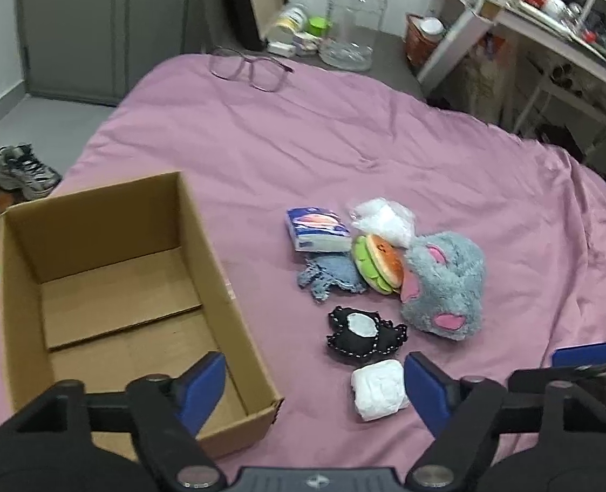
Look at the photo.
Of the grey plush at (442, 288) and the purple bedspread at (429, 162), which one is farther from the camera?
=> The purple bedspread.
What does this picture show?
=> It shows a robot gripper over a pinkish-purple cloth with an open cardboard box and a group of small soft items on it.
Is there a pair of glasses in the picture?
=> Yes, a pair of glasses is lying near the top edge of the purple cloth.
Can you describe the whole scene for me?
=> A wrinkled pinkish-purple cloth covers a broad surface, with an open, empty-looking cardboard box on the left and a cluster of small things to its right, including a fluffy grey-blue toy, a toy burger, a packet and some white bundles. Dark gripper fingers with blue pads reach in from the bottom. Behind the cloth are a grey cabinet, a clear glass container and some clutter, with a shoe on the floor at the left.
